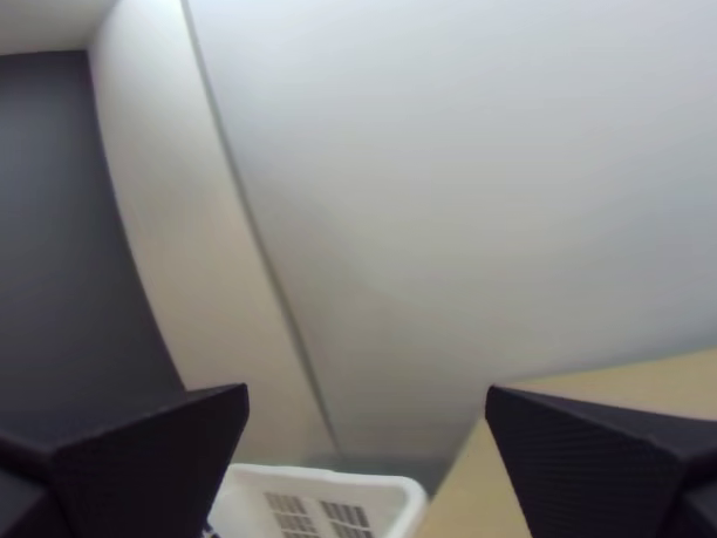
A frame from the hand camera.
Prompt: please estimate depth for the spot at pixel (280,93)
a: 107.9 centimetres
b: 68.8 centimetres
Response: b

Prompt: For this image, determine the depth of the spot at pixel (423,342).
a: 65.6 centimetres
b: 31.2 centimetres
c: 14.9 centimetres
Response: a

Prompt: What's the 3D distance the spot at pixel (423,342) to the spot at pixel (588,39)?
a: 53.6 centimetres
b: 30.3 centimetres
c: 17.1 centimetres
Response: a

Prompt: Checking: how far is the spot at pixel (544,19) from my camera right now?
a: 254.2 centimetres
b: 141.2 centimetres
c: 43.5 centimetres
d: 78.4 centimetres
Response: c

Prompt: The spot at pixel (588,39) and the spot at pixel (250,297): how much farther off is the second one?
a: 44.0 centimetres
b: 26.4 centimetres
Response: a

